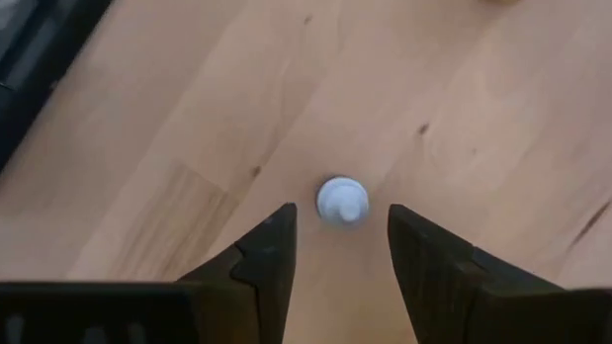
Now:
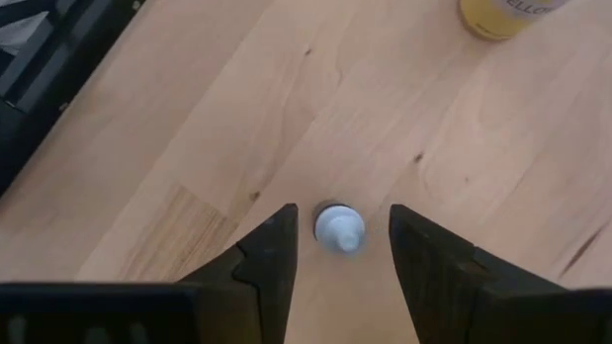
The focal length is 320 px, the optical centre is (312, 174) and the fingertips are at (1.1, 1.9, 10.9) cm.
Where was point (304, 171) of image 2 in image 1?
[305, 145]
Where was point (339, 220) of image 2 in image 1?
[341, 191]
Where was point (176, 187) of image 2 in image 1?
[175, 165]
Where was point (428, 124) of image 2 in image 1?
[433, 93]
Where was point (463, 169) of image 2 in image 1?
[468, 141]
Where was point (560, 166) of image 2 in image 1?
[568, 135]
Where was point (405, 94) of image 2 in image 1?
[410, 61]
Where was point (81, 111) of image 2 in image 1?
[74, 86]
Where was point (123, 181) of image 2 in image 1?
[120, 160]
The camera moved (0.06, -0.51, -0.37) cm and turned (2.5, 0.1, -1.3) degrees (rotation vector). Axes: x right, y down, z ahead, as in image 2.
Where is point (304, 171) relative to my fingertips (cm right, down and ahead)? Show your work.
In image 1: (305, 145)
Lens distortion: small
With the camera's turn undone = (305, 145) rotated by (-2.5, -0.1, 1.3) degrees = (305, 159)
Shift in y = 159 - 171 = -12 px
Pixels from centre = 159 - 174 = -15 px
Depth = (focal length × move down - pixels from centre × move ahead) / shift = (320 × (-0.51) - (-15) × (-0.37)) / (-12) = (-163.2 - 5.55) / (-12) = -168.75 / (-12) = 14.1 cm
Right of the camera = (x - centre x) × depth / focal length = (304 - 312) × 14.1 / 320 = -0.4 cm
Down from the camera = (y - centre y) × depth / focal length = (171 - 174) × 14.1 / 320 = -0.1 cm
Offset = (right, down, depth) - fingertips = (-0.4, -0.1, 14.1) - (1.1, 1.9, 10.9) = (-1.5, -2.0, 3.2) cm
Would the fingertips close on that exact spot? no
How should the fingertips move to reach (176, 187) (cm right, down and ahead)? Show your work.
In image 1: (175, 165)
Lens distortion: small
With the camera's turn undone = (175, 165) rotated by (-2.5, -0.1, 1.3) degrees = (174, 176)
Shift in y = 176 - 187 = -11 px
Pixels from centre = 176 - 174 = 2 px
Depth = (focal length × move down - pixels from centre × move ahead) / shift = (320 × (-0.51) - 2 × (-0.37)) / (-11) = (-163.2 - (-0.74)) / (-11) = -162.46 / (-11) = 14.8 cm
Right of the camera = (x - centre x) × depth / focal length = (176 - 312) × 14.8 / 320 = -6.3 cm
Down from the camera = (y - centre y) × depth / focal length = (187 - 174) × 14.8 / 320 = 0.6 cm
Offset = (right, down, depth) - fingertips = (-6.3, 0.6, 14.8) - (1.1, 1.9, 10.9) = (-7.4, -1.3, 3.9) cm
Would the fingertips close on that exact spot? no
